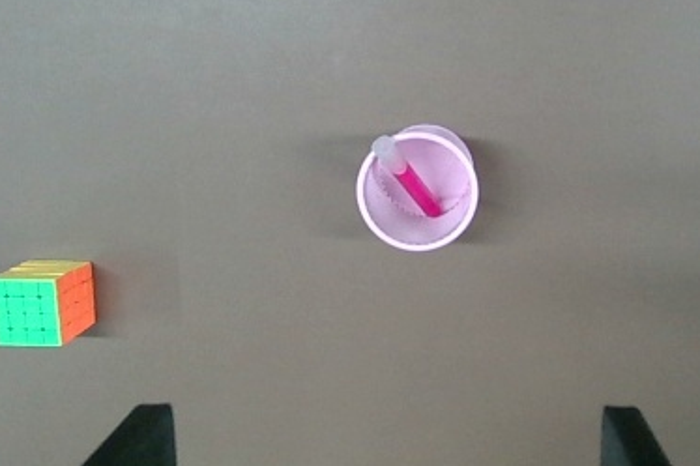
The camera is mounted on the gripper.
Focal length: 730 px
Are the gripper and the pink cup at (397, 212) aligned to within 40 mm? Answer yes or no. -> Yes.
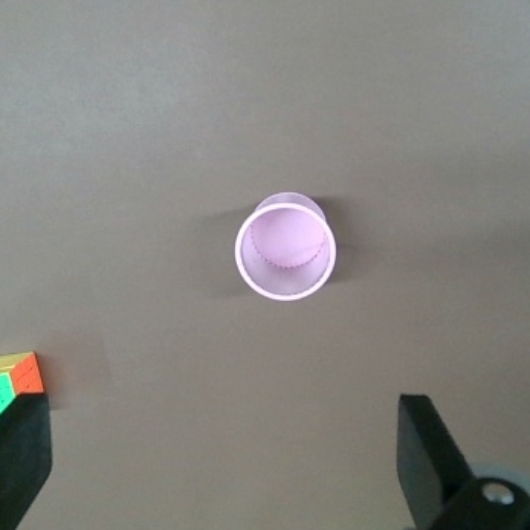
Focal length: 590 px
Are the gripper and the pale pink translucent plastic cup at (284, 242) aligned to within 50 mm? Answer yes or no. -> Yes.
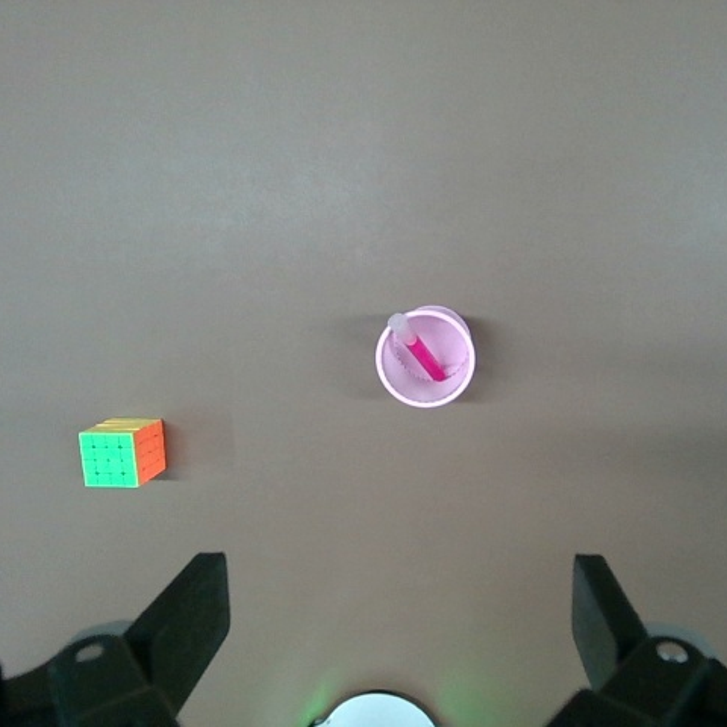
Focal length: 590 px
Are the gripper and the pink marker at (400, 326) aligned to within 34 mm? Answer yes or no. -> No.
